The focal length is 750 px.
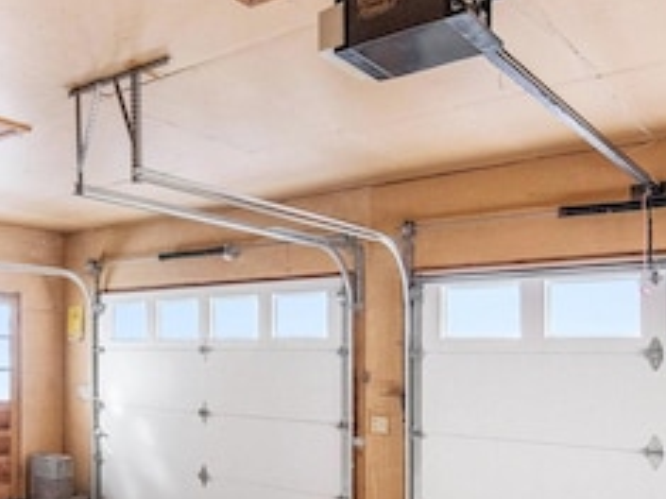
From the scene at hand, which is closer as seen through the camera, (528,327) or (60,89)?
(60,89)

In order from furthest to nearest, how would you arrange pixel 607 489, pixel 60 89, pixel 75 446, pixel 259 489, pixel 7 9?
pixel 75 446 → pixel 259 489 → pixel 607 489 → pixel 60 89 → pixel 7 9

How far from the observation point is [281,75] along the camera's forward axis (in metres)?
3.49

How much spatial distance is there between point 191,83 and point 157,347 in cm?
374

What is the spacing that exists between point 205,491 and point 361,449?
1579 mm

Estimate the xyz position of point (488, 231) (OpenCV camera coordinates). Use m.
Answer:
(0.92, -0.08, 5.22)

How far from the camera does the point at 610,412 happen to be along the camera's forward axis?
186 inches

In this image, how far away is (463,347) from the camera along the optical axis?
524 centimetres

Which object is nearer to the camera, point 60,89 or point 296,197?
point 60,89

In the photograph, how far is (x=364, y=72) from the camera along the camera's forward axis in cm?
233

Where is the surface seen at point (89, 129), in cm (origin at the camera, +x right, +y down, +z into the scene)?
(-133, -65, 397)

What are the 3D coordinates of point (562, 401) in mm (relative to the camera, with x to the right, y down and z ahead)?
(1312, 944, 4887)

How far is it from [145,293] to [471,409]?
320 centimetres

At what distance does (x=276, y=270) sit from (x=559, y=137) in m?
2.30

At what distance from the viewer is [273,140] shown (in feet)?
14.7

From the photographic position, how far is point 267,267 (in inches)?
242

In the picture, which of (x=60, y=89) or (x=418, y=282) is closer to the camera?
(x=60, y=89)

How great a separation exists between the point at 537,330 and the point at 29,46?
11.4 feet

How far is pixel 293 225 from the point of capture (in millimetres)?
6183

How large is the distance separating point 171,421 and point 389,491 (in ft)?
7.05

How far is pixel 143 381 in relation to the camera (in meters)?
6.77

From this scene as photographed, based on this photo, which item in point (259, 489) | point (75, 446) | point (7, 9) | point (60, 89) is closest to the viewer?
point (7, 9)

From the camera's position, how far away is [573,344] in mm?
4900
